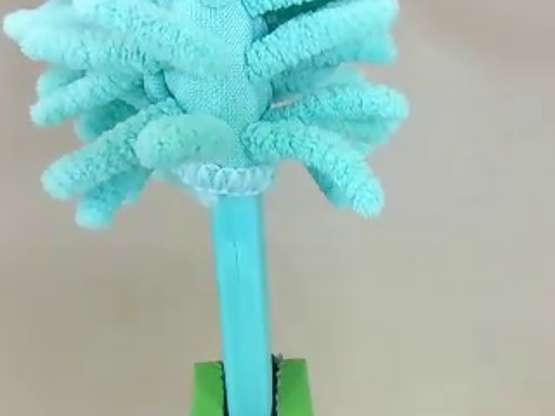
3D dist point x=229, y=94 to point x=536, y=219	34.8 cm
point x=404, y=269 camera distance	39.5 cm
point x=106, y=290 range from camera	37.9 cm
distance from camera to point x=229, y=94	10.3 cm
point x=430, y=174 distance to camera	38.9 cm
depth of point x=536, y=219	39.9 cm
